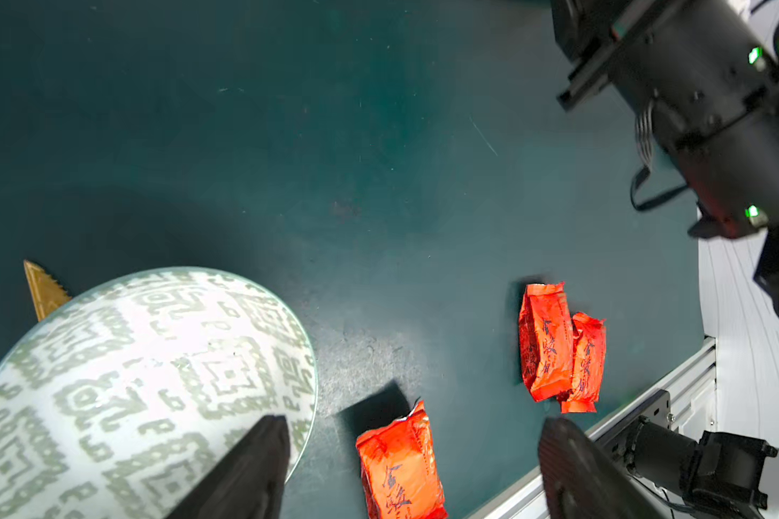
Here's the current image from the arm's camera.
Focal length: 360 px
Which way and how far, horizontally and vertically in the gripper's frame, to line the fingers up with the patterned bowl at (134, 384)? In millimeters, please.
Left 135 mm and down 50 mm
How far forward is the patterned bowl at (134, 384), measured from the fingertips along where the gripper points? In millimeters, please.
61 mm
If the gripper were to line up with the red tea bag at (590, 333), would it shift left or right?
Right
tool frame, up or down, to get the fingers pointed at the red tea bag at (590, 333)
Down
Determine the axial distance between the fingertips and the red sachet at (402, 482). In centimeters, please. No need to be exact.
8 cm
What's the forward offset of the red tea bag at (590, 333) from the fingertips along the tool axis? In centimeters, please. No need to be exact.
23 cm
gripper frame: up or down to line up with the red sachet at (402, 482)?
Down
